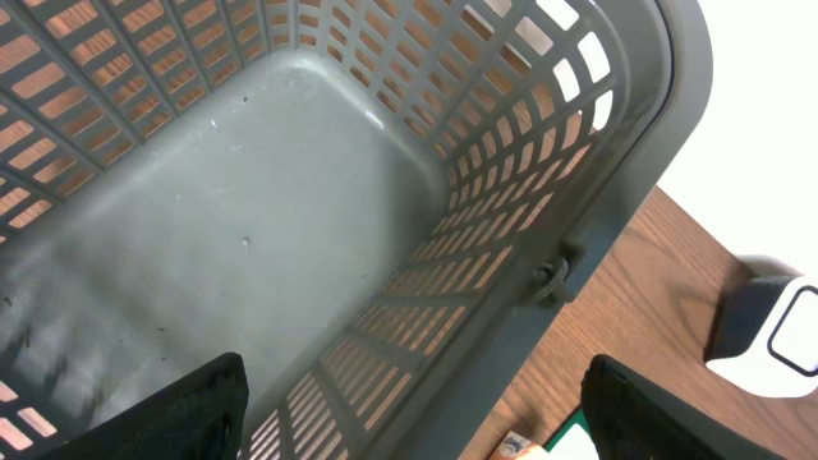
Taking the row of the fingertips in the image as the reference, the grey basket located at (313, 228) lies above it.
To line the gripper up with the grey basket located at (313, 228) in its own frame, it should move 0.09 m to the left and 0.09 m down.
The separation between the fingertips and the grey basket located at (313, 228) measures 0.30 m.
